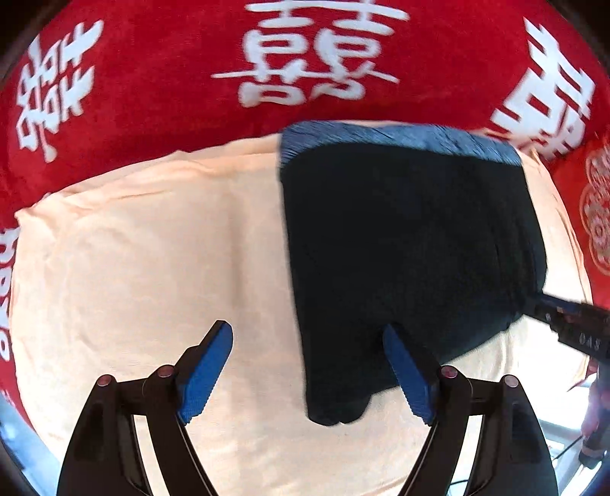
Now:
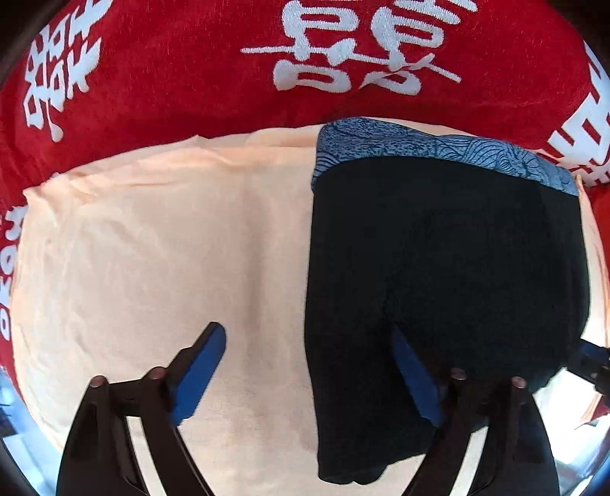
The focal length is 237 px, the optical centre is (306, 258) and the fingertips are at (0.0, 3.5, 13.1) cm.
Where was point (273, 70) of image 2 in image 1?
[240, 91]
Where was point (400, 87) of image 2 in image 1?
[347, 94]
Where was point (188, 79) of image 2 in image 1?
[169, 102]
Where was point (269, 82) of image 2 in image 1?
[237, 101]
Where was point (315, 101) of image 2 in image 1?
[277, 114]
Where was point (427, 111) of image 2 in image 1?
[374, 110]
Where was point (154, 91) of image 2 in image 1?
[141, 113]
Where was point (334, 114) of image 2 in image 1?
[293, 123]
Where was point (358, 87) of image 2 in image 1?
[311, 98]
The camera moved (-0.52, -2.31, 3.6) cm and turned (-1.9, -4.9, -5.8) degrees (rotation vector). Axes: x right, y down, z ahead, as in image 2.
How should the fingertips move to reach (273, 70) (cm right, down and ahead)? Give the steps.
Match in image 1: (240, 91)
Lens distortion: too large to triangulate
Estimated depth ≈ 14.4 cm
Right of the camera ≈ -2.6 cm
Down from the camera ≈ -15.2 cm
From the fingertips = (right, down, depth) − fingertips = (-2.6, -15.2, 14.4) − (0.0, 3.5, 13.1) = (-2.6, -18.7, 1.3) cm
If I closed now, would that point be between the fingertips? no
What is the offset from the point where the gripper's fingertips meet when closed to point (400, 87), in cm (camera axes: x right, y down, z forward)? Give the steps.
Match in image 1: (347, 94)
Lens distortion: too large to triangulate
Estimated depth ≈ 15.3 cm
Right of the camera ≈ 8.1 cm
Down from the camera ≈ -14.8 cm
From the fingertips = (right, down, depth) − fingertips = (8.1, -14.8, 15.3) − (0.0, 3.5, 13.1) = (8.1, -18.3, 2.2) cm
If I closed now, would that point be between the fingertips? no
